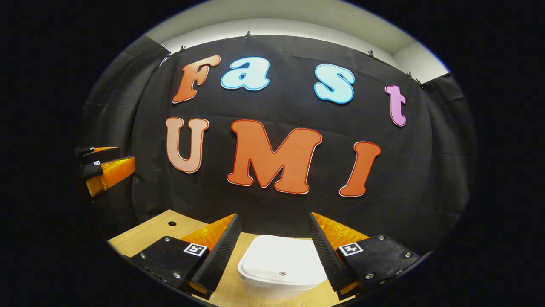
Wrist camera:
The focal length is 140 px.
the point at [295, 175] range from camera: 50.6 cm.
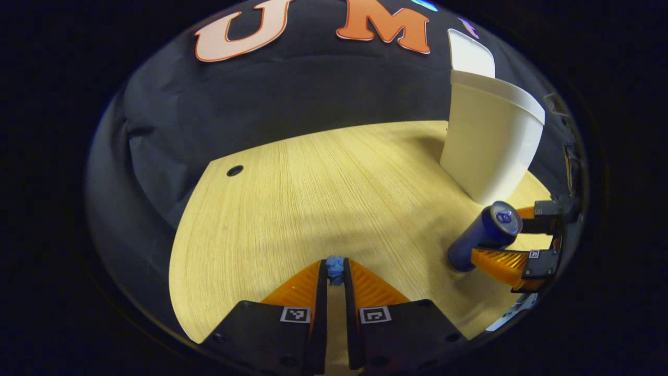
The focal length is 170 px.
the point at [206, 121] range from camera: 37.2 cm.
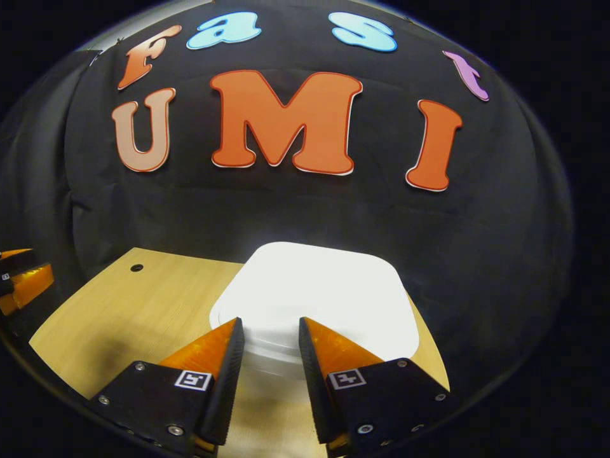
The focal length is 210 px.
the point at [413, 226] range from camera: 56.1 cm.
